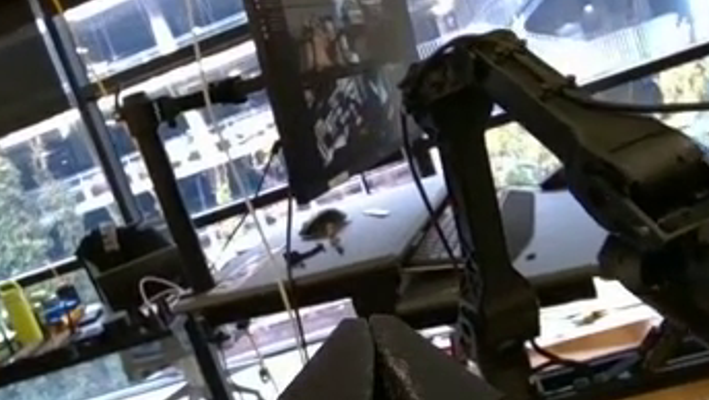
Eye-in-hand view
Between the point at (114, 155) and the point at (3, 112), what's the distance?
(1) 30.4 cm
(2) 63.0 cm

2

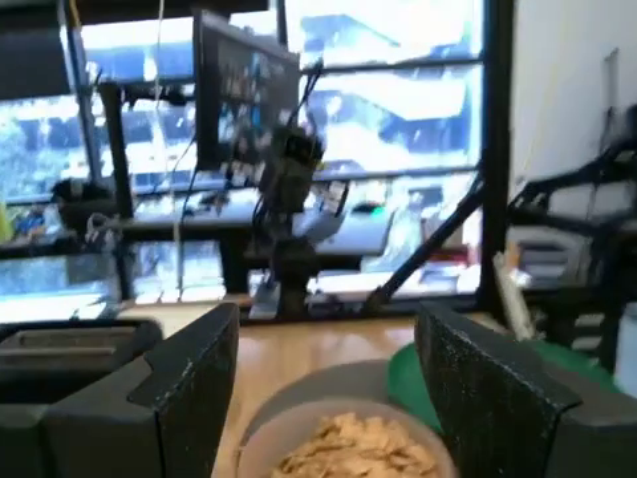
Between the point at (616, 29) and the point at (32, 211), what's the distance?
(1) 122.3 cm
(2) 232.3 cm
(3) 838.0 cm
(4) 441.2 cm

4

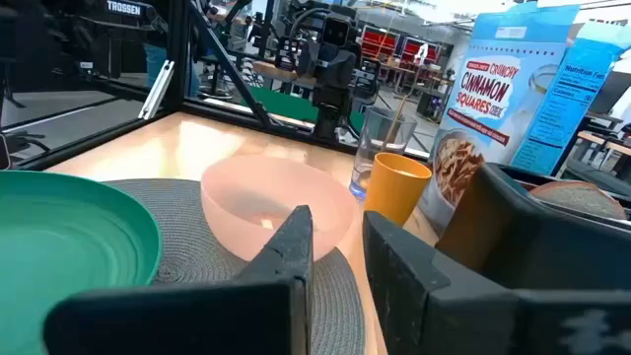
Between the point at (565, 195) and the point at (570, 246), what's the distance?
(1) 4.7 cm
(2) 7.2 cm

2

